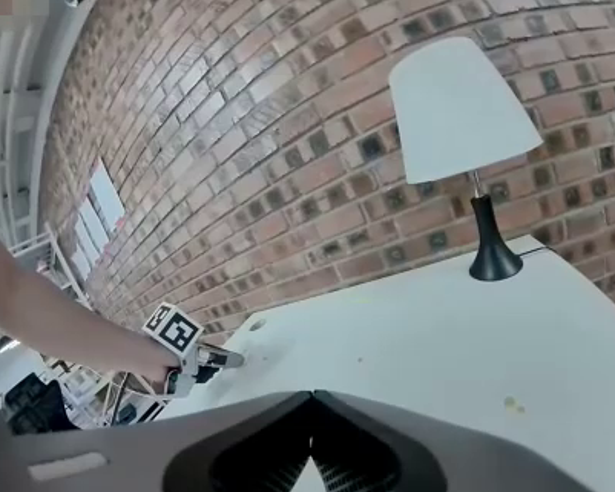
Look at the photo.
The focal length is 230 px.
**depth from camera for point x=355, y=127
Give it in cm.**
around 46.8 cm

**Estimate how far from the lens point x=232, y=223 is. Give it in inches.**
around 26.3 in

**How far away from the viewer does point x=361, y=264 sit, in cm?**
around 56.0 cm

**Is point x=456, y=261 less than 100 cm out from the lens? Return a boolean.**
true

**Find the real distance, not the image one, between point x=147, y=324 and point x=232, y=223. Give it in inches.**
around 15.1 in

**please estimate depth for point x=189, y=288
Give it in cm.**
around 85.8 cm

